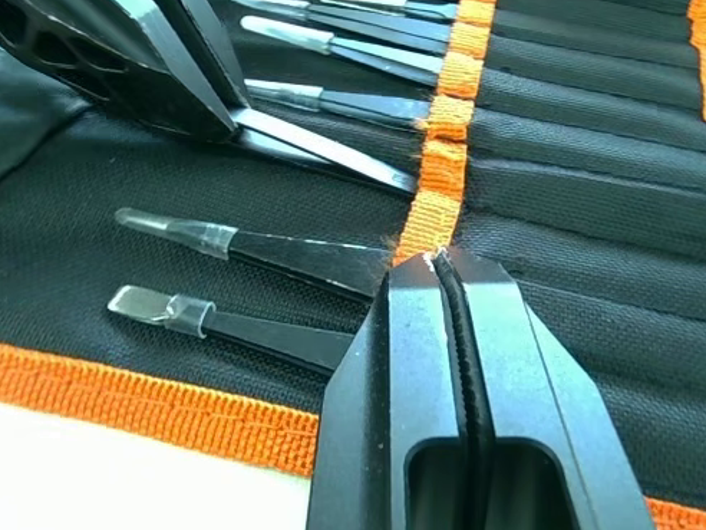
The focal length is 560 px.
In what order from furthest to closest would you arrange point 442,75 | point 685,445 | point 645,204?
1. point 442,75
2. point 645,204
3. point 685,445

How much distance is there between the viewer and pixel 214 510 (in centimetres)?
9.7

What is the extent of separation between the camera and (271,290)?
113mm

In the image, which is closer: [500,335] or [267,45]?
[500,335]

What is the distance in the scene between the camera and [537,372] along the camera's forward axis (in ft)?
0.213

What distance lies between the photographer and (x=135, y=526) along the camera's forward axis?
3.77 inches

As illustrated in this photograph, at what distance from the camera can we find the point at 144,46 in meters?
0.111

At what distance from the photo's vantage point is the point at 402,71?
0.148m

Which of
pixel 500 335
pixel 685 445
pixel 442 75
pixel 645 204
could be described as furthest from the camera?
pixel 442 75

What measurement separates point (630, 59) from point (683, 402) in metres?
0.099

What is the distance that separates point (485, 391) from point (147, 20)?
0.315 ft

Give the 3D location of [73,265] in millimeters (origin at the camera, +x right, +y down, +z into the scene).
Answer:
(-57, 0, 118)

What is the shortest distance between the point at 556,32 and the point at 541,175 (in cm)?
6.0

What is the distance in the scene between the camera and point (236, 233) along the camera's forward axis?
11.8 cm

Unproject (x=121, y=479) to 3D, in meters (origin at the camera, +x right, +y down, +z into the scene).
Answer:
(-0.039, 0.036, 0.100)

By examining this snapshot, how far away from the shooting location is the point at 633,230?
0.118 meters

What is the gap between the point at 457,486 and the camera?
0.060 m

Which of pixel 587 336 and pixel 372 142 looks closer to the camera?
pixel 587 336

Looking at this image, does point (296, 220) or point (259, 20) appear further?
point (259, 20)

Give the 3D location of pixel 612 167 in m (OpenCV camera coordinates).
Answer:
(0.060, -0.022, 0.125)

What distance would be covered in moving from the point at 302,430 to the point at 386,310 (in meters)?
0.036

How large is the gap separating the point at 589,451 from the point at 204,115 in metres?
0.100
